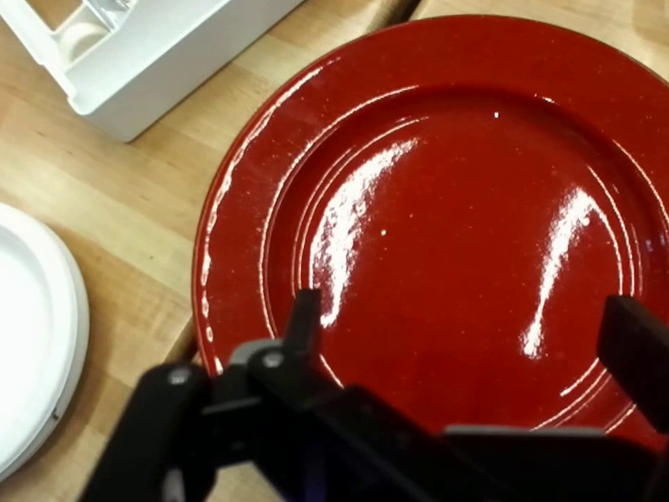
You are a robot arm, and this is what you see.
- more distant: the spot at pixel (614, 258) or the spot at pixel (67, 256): The spot at pixel (67, 256)
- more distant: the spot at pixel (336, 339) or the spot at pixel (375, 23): The spot at pixel (375, 23)
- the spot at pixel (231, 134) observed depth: 298 millimetres
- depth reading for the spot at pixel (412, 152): 272 millimetres
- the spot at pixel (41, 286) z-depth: 278 millimetres
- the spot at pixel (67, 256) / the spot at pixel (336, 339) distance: 146 millimetres
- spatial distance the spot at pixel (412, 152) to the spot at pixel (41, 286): 207 millimetres
